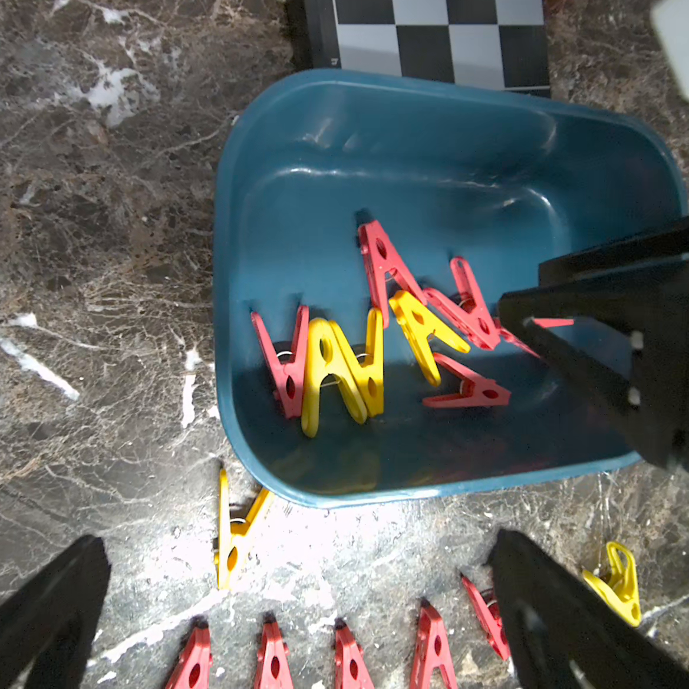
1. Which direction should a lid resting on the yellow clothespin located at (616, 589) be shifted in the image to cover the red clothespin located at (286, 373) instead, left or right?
left
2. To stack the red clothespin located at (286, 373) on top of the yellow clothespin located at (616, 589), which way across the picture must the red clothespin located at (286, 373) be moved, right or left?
right
